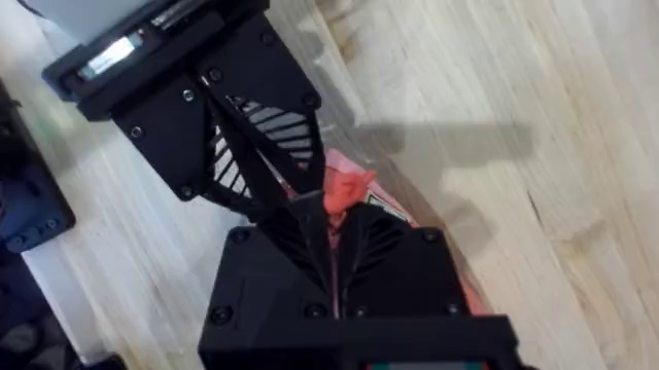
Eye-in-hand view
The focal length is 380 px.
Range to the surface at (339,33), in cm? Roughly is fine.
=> 31 centimeters or so.
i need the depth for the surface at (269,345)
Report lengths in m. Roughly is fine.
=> Its depth is about 0.11 meters.
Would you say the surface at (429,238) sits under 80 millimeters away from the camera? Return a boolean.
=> false
